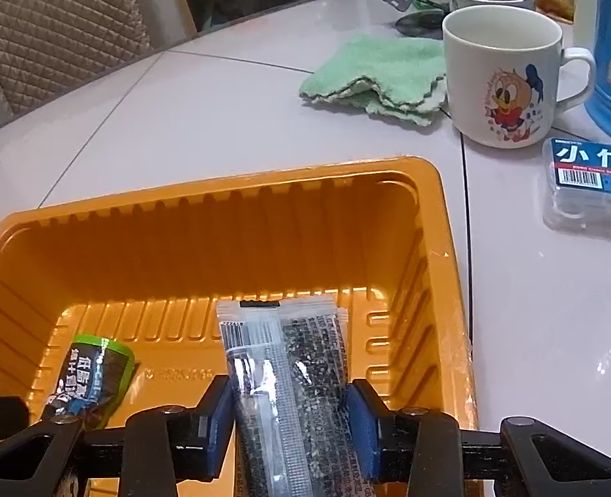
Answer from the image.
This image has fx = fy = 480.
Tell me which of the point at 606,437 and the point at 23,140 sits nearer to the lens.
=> point at 606,437
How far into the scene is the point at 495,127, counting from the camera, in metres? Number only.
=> 0.306
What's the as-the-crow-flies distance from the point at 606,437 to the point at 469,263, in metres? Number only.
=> 0.125
